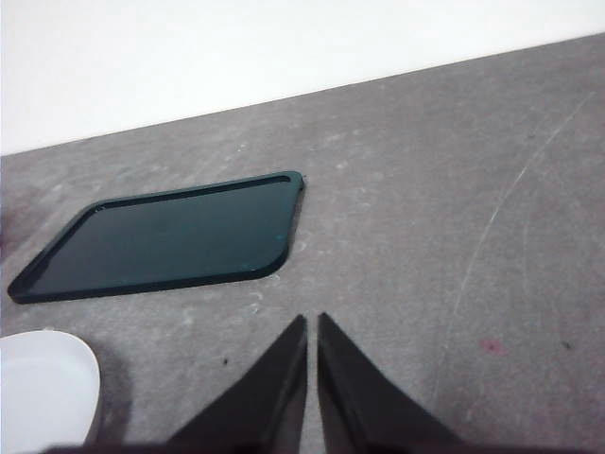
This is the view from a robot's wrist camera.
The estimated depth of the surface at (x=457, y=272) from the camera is 28.7 centimetres.
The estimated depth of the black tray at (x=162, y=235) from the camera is 41.4 centimetres.
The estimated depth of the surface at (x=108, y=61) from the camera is 70.1 centimetres.
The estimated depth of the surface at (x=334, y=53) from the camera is 66.2 centimetres.
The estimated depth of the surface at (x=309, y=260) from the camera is 33.6 centimetres.
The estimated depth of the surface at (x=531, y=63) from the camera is 57.0 centimetres.
